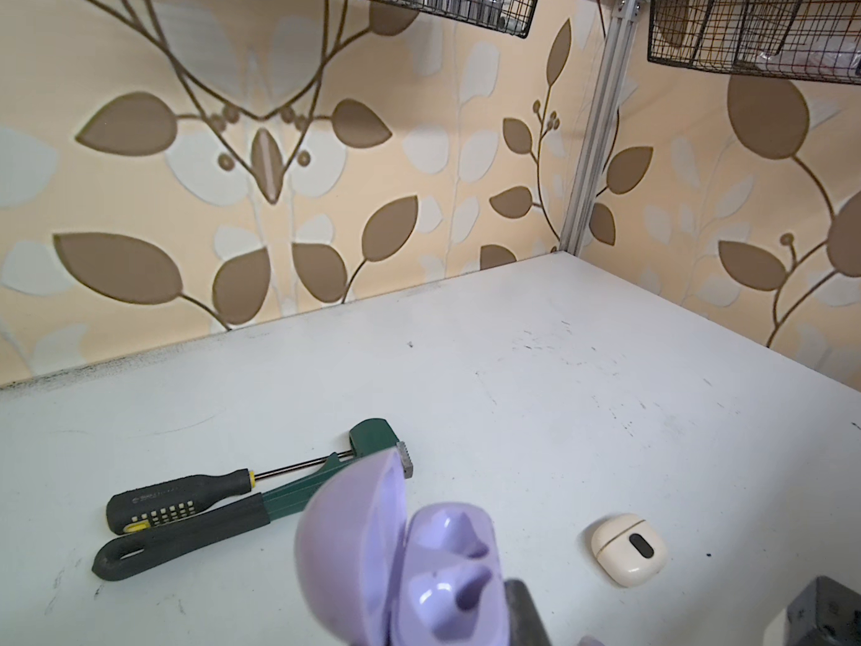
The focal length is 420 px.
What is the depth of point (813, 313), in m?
0.600
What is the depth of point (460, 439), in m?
0.402
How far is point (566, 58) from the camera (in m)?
0.668
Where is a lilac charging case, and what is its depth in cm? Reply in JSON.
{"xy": [409, 607], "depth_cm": 7.1}
